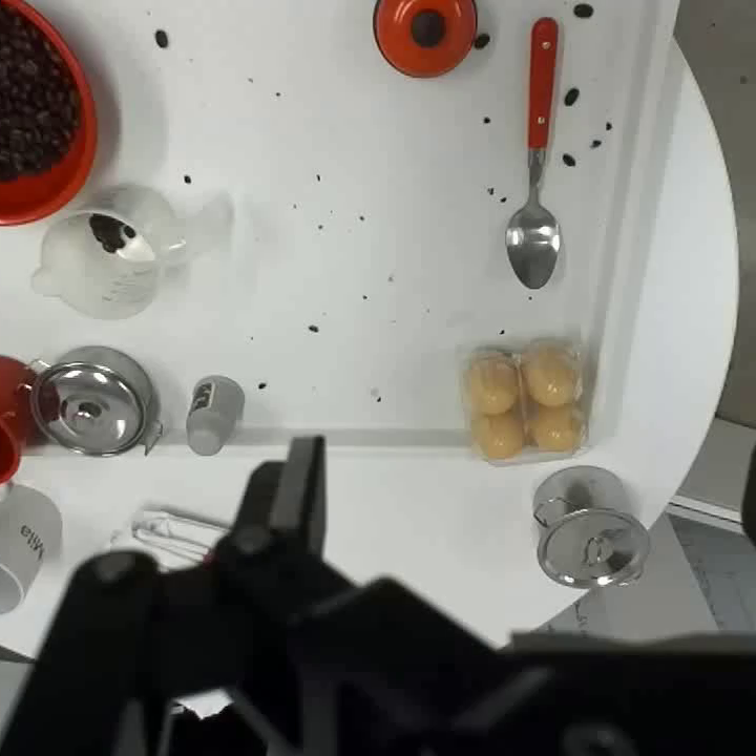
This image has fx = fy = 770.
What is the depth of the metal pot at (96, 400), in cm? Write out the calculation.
Actual span: about 9.3 cm
Edges: (91, 347), (99, 456)
Span in the image = sqrt((99 - 91)^2 + (456 - 347)^2) = 109 px
Distance = focal length * actual span / span in the image = 770 * 9.3 / 109 = 65.7 cm
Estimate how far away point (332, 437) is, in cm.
71.0
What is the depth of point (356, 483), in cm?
73.7
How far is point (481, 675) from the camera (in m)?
0.09
